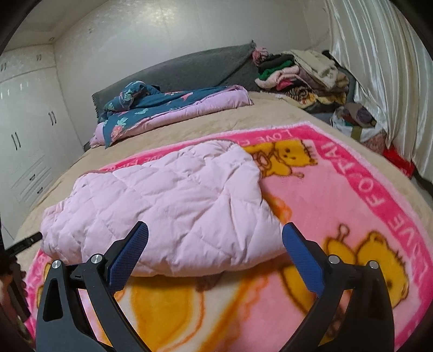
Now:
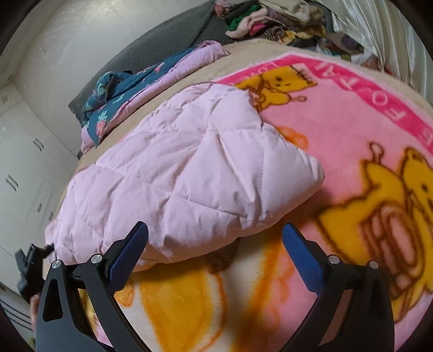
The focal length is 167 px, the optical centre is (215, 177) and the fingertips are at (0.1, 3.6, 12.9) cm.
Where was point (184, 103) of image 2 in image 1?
[207, 156]
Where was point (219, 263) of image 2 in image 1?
[205, 285]
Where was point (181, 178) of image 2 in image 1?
[198, 222]
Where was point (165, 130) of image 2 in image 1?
[190, 179]
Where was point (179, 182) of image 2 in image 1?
[197, 225]
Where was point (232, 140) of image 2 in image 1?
[238, 208]
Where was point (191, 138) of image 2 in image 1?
[210, 194]
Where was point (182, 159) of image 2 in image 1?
[202, 210]
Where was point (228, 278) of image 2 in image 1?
[209, 297]
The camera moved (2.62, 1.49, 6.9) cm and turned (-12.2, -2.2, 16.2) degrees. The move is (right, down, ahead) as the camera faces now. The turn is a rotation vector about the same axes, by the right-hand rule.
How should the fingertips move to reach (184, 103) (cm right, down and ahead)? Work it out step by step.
In image 1: (207, 156)
Lens distortion: too large to triangulate
Depth by eye ≈ 24.4 cm
Right of the camera ≈ -4.9 cm
Down from the camera ≈ -11.8 cm
Offset = (right, down, depth) − fingertips = (-4.9, -11.8, 24.4) − (0.1, 3.6, 12.9) = (-5.0, -15.4, 11.5) cm
Between the fingers? no
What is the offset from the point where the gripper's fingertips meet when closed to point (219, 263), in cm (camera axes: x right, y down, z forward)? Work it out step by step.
In image 1: (205, 285)
Lens distortion: too large to triangulate
Depth by eye ≈ 15.5 cm
Right of the camera ≈ 0.4 cm
Down from the camera ≈ 8.8 cm
Offset = (right, down, depth) − fingertips = (0.4, 8.8, 15.5) − (0.1, 3.6, 12.9) = (0.3, 5.2, 2.6) cm
Between the fingers? no
